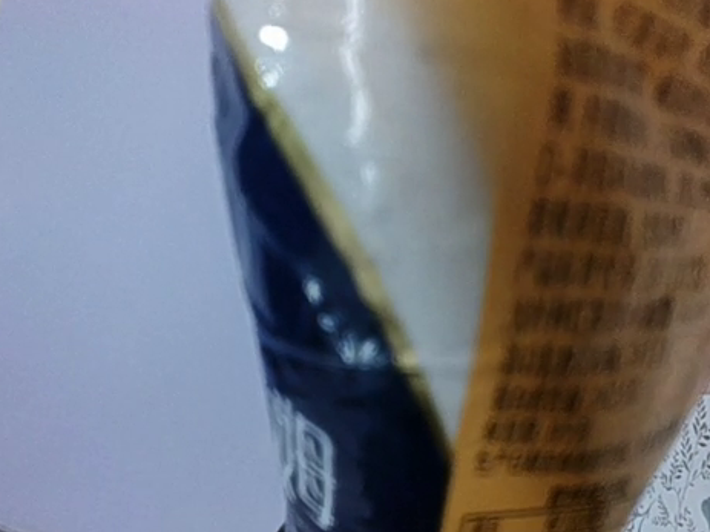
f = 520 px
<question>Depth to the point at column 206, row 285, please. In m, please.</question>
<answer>0.599</answer>
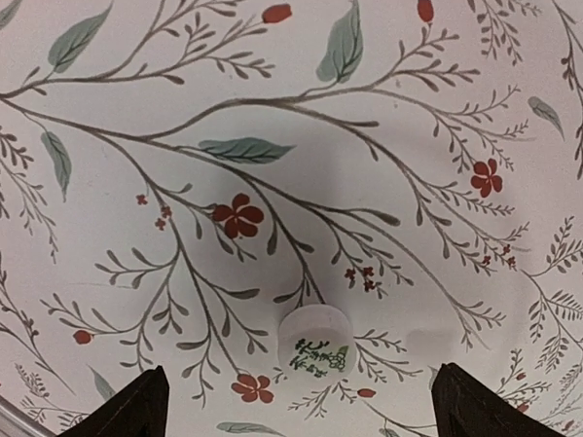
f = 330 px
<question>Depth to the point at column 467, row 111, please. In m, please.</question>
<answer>0.098</answer>
